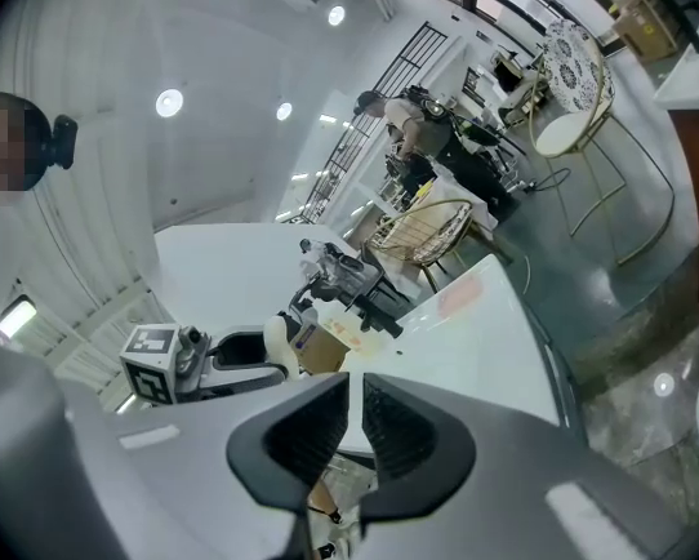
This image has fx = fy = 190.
**Looking at this photo, is point [307, 178] farther from the camera than point [221, 293]?**
Yes.

**Looking at this photo, is point [529, 363] farther from the camera than point [334, 141]?**
No.

**Looking at this photo, is point [510, 187] farther from the camera than point [192, 159]?**
No.

**In this image, is point [508, 146] over 80 centimetres away from the camera?**
Yes.

